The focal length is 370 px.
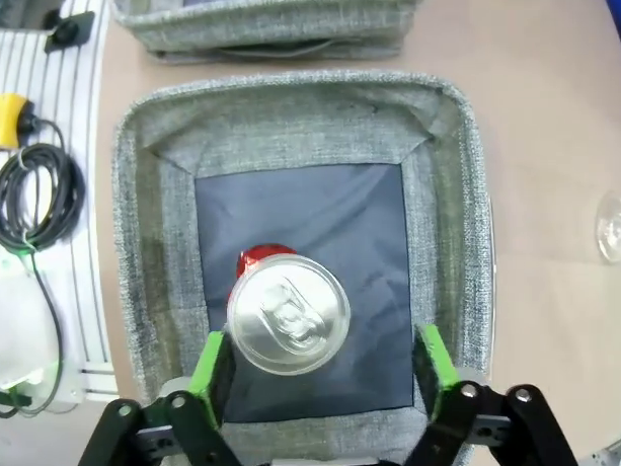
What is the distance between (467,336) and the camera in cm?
22.0

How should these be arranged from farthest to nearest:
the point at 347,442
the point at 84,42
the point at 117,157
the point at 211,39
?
1. the point at 84,42
2. the point at 347,442
3. the point at 211,39
4. the point at 117,157

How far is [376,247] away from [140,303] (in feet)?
0.57

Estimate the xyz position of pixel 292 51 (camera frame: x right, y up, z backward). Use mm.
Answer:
(-14, 139, -257)

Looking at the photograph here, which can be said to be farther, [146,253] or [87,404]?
[87,404]

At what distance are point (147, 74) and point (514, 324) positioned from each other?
0.40 meters

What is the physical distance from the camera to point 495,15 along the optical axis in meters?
0.29

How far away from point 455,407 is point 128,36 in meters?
0.36

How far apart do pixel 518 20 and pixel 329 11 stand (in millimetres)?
234

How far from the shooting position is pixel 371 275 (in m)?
0.28

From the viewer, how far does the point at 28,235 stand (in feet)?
1.20

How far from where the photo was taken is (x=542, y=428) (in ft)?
0.23

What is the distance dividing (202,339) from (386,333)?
0.15m

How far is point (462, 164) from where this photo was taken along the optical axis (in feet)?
0.72

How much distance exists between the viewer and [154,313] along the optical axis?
226 millimetres

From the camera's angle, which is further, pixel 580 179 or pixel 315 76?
pixel 580 179

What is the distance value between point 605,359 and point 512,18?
38.5 centimetres

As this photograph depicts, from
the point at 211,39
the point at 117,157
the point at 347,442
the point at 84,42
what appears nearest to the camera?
the point at 117,157

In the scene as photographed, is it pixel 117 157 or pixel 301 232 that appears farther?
pixel 301 232

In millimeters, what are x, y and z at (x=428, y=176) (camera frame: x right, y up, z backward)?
(90, 43, -270)

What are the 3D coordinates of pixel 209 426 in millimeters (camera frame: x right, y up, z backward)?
(-26, -49, -81)

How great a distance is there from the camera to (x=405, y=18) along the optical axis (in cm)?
22.2

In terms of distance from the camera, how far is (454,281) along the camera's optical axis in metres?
0.25
